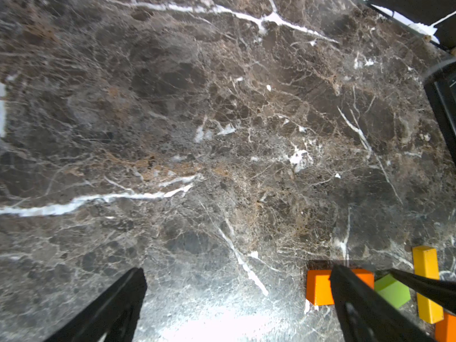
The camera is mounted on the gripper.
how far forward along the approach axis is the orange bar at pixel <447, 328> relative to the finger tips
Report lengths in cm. 8.2
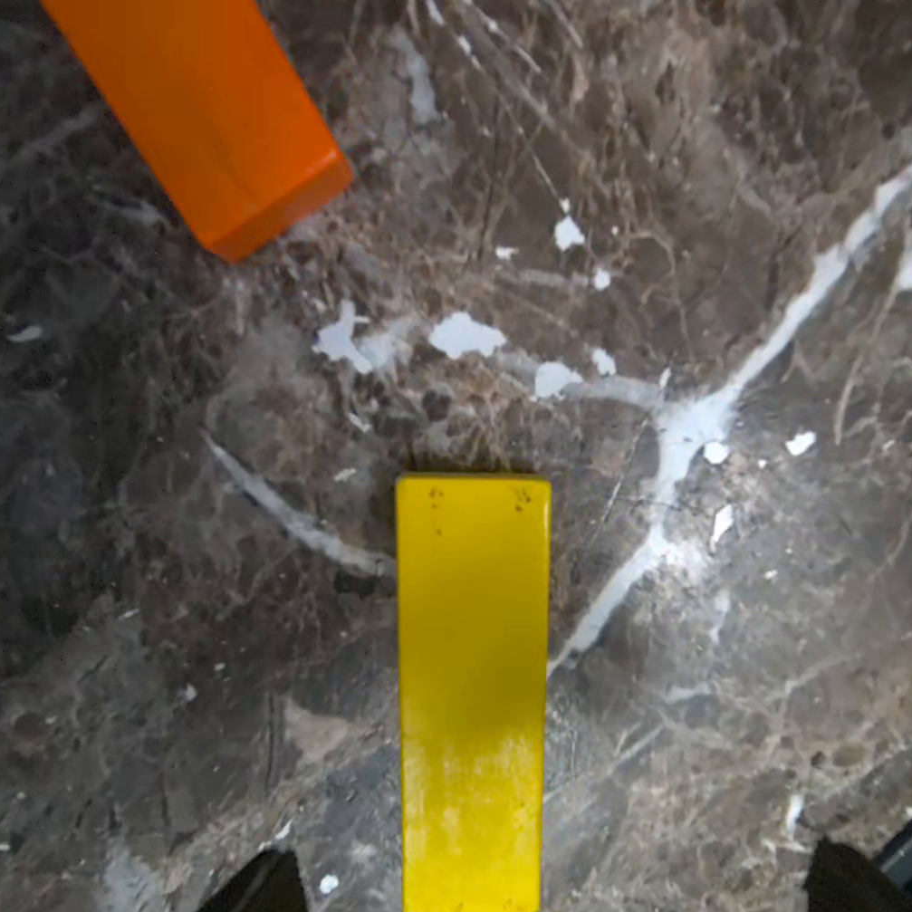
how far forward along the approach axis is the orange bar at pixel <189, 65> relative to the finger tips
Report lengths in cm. 5.9
